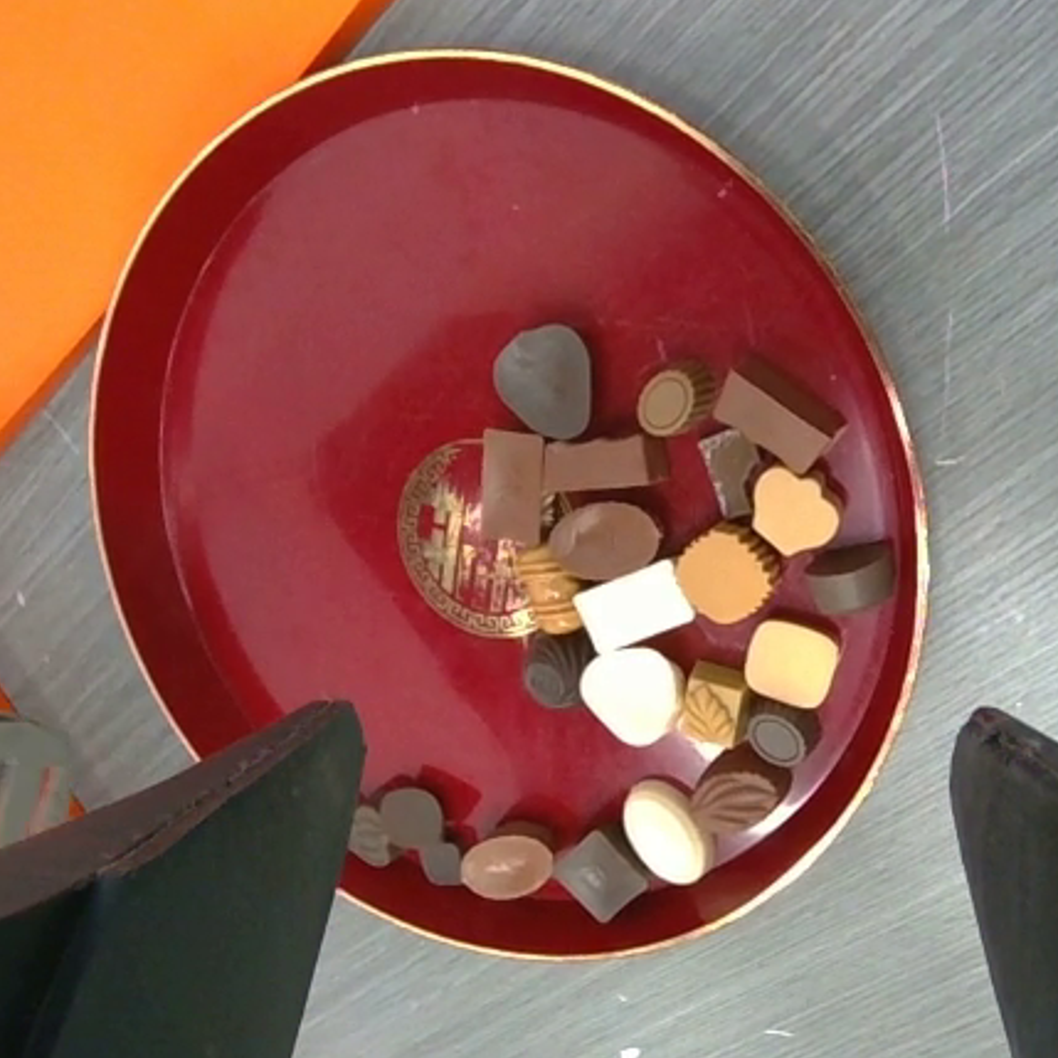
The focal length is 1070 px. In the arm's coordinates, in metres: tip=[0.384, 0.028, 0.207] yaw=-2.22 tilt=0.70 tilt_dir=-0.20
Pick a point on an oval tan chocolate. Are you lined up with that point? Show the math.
Oval tan chocolate: at (605, 536)
Where the gripper would land if lowered vertically: (868, 508)
Error right in the image: about -0.079 m
Error up in the image: about -0.011 m
Image right, in the arm's axes = (cos(yaw), sin(yaw)) = (cos(-2.22), sin(-2.22)) = (-0.605, -0.797)
Image up, in the arm's axes = (-sin(yaw), cos(yaw)) = (0.797, -0.605)
Move = error right * image right + error up * image up = -0.079 * (-0.605, -0.797) + (-0.011) * (0.797, -0.605) = (0.039, 0.070) m
New position = tip + move = (0.384, 0.028) + (0.039, 0.070) = (0.423, 0.098) m
Length of the move = sqrt(0.039^2 + 0.070^2) = 0.080 m
Lined up (within 0.02 m)? 0.080 >= 0.02, so no
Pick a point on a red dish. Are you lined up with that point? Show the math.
Red dish: at (452, 200)
Where the gripper would land if lowered vertically: (868, 508)
Error right in the image: about -0.135 m
Error up in the image: about 0.092 m
Image right, in the arm's axes = (cos(yaw), sin(yaw)) = (cos(-2.22), sin(-2.22)) = (-0.605, -0.797)
Image up, in the arm's axes = (-sin(yaw), cos(yaw)) = (0.797, -0.605)
Move = error right * image right + error up * image up = -0.135 * (-0.605, -0.797) + 0.092 * (0.797, -0.605) = (0.155, 0.052) m
New position = tip + move = (0.384, 0.028) + (0.155, 0.052) = (0.539, 0.080) m
Length of the move = sqrt(0.155^2 + 0.052^2) = 0.163 m
Lined up (within 0.02 m)? 0.163 >= 0.02, so no
